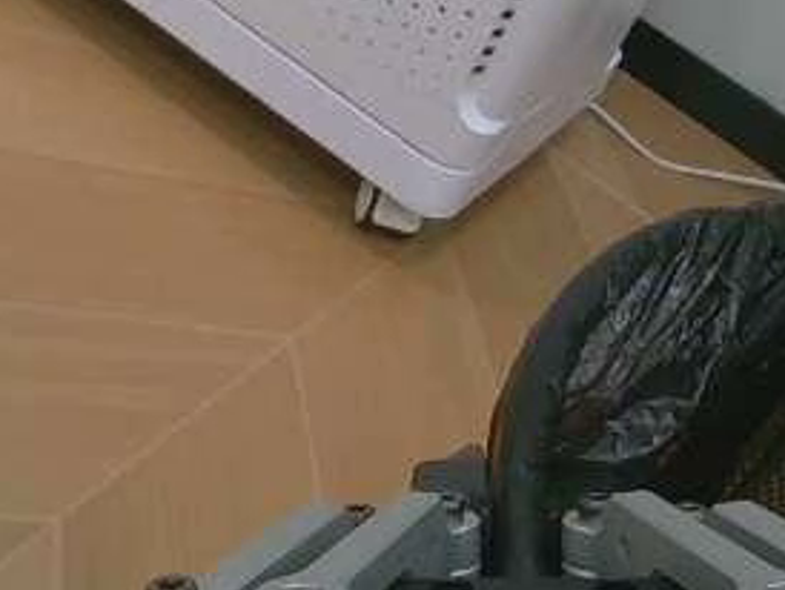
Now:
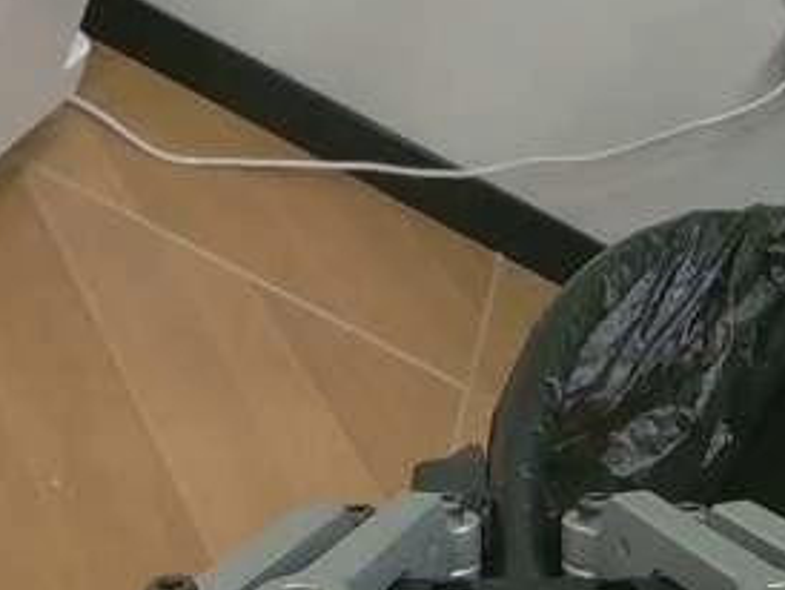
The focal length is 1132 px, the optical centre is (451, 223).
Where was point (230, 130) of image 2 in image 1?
[711, 148]
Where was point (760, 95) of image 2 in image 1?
out of view
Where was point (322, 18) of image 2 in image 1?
out of view
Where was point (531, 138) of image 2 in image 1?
out of view
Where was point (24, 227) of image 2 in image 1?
[551, 202]
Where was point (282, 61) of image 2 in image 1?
[767, 90]
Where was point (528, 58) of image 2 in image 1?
out of view
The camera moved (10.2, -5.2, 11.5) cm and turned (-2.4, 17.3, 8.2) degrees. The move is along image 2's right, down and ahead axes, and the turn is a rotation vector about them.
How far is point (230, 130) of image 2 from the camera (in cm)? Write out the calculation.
In image 1: (711, 148)
Lens distortion: small
Corrected for the turn = (711, 148) rotated by (2.4, -17.3, -8.2) degrees = (350, 91)
Parallax in x = 350 − 230 = 120 px
Pixels from centre = 350 − 451 = -101 px
Depth = (focal length × move right − pixels from centre × move ahead) ÷ parallax = (1132 × 10.2 − (-101) × 11.5) ÷ 120 = (11546.4 − (-1161.5)) ÷ 120 = 12707.9 ÷ 120 = 105.9 cm
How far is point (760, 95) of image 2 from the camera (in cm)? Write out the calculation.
In image 1: out of view, so can't triangulate
Depth ≈ 100.8 cm
